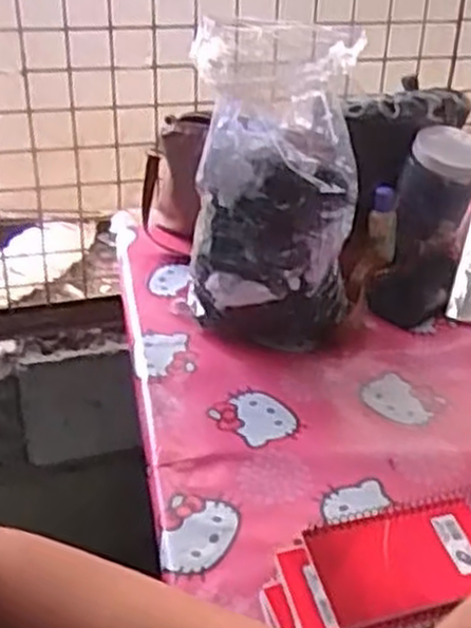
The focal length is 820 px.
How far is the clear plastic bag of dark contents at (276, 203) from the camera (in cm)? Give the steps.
Edge pixels: (278, 22), (259, 346)
Physical size ≈ 35.2 cm
Apparent size = √((278 − 259)² + (346 − 22)²) = 325 px
Depth = focal length × physical size / apparent size = 820 × 35.2 / 325 = 88.8 cm
